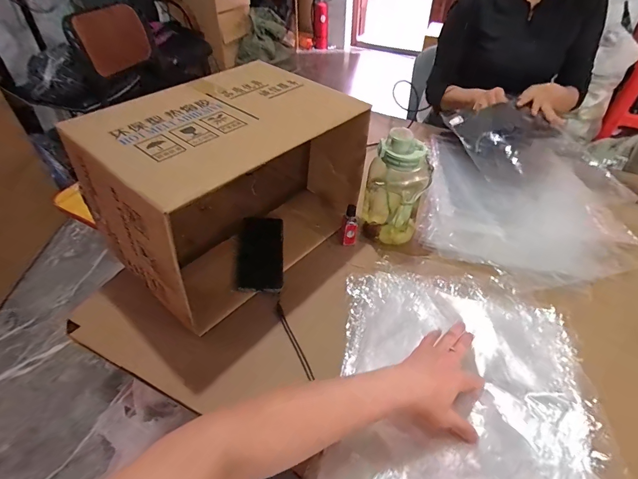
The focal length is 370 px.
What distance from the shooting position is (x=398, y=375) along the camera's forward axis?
0.427 meters

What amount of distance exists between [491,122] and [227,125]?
648mm

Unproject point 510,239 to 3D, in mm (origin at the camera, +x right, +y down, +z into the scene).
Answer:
(368, 0, 712)

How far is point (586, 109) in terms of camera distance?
6.974 ft

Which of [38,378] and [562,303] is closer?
[562,303]

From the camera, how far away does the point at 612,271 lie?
0.678 meters

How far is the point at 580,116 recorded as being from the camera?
2161 millimetres

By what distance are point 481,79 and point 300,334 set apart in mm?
924

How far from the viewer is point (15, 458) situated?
3.502 ft

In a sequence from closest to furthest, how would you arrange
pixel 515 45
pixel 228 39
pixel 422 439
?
pixel 422 439 → pixel 515 45 → pixel 228 39

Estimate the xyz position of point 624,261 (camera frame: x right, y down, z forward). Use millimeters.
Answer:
(577, 41, 702)

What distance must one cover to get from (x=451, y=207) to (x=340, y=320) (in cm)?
34.7

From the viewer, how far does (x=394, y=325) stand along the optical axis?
0.572 m

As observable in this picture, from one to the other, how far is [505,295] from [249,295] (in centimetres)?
43.0

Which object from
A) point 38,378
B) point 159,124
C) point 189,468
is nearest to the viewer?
point 189,468

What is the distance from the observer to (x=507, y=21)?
980 millimetres

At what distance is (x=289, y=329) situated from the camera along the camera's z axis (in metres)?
0.582

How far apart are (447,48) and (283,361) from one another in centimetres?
97.7

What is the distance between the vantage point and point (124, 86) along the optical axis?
5.943ft

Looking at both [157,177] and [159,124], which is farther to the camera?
[159,124]

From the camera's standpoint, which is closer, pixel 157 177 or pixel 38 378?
pixel 157 177

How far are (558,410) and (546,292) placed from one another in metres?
0.215

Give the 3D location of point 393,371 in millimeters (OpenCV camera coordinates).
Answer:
(88, 154, 434)
